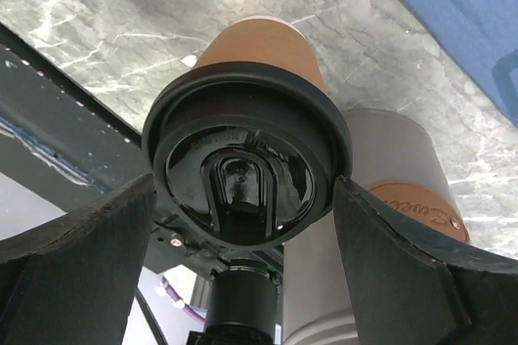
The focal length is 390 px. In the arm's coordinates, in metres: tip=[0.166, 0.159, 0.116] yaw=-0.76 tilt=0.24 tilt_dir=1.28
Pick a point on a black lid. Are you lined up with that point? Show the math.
Black lid: pixel (247, 157)
Where the gripper would land: (243, 176)
Offset right in the picture: about 0.002 m
Offset up in the picture: about 0.011 m
Picture right, in the arm's axes = (cos(yaw), sin(yaw)) = (cos(-0.76), sin(-0.76)) = (0.725, -0.689)
Picture up, in the arm's axes = (-sin(yaw), cos(yaw)) = (0.689, 0.725)
Move = offset right * picture right + offset up * picture up = 0.002 * (0.725, -0.689) + 0.011 * (0.689, 0.725) = (0.009, 0.007) m
Goal = tip + move = (0.166, 0.159) + (0.009, 0.007) = (0.175, 0.166) m
Length of the move = sqrt(0.009^2 + 0.007^2) = 0.011 m
Lined up (within 0.02 m)? 0.011 < 0.02, so yes
